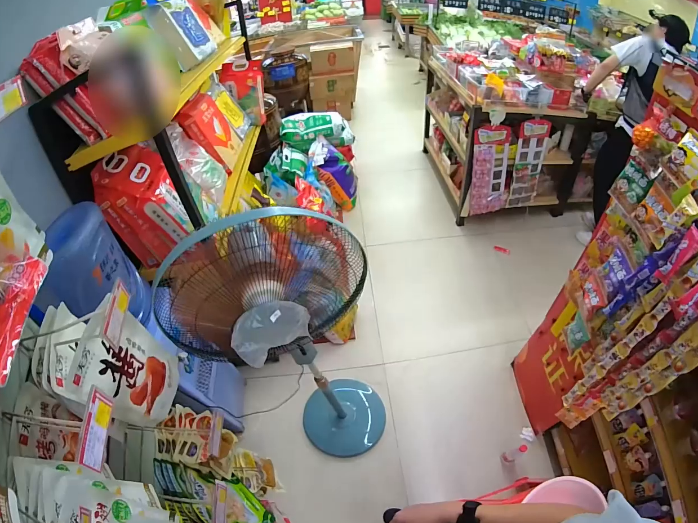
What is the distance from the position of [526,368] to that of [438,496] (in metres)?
0.701

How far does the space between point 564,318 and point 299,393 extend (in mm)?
1161

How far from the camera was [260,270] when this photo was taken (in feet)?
2.138

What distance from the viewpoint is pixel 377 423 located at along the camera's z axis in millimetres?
1440

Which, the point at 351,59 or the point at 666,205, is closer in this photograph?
the point at 666,205

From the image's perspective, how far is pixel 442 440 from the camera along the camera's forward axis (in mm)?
1305

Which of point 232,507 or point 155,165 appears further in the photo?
point 155,165

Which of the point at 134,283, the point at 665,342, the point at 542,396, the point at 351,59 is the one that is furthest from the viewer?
the point at 351,59

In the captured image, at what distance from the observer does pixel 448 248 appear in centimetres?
216.1

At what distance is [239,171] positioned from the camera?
155.2 centimetres

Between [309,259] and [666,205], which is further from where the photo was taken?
[309,259]

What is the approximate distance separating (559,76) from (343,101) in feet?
7.200

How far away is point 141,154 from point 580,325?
1.535m

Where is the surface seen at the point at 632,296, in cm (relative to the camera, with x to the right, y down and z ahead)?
(67.2, 7.4, 62.2)

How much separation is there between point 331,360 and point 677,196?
1.535 metres

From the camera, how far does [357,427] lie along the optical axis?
55.01 inches

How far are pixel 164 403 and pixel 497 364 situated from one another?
1.505m

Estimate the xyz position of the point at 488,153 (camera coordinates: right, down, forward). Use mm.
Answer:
(771, -625, 1792)

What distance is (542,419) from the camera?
1.259 m

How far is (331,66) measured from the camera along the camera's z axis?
3027 mm

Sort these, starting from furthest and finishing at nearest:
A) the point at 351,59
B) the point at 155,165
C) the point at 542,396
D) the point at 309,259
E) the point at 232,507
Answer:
the point at 351,59, the point at 309,259, the point at 542,396, the point at 155,165, the point at 232,507

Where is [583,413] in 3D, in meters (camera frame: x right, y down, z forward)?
(0.828, 0.543, 0.942)

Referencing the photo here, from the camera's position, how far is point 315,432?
1.369 meters
